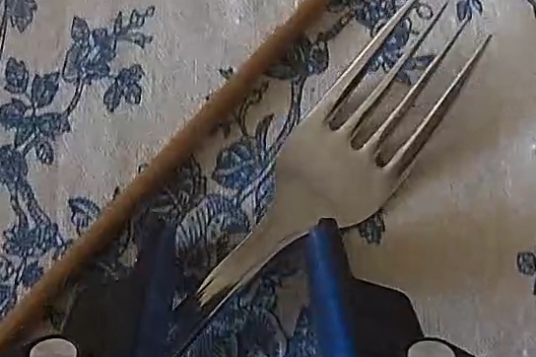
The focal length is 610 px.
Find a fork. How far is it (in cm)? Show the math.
Position in the image: (334, 172)
Edges: (276, 156), (357, 223)
Size in the image = sqrt((357 - 276)**2 + (223 - 156)**2) = 105 px
Actual size ~ 2.4 cm
Distance = focal length * actual size / size in the image = 610 * 2.4 / 105 = 13.9 cm
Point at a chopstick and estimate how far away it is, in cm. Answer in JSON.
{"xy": [225, 100], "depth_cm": 14.2}
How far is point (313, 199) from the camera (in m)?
0.133
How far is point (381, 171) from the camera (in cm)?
13.6
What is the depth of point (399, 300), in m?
0.095
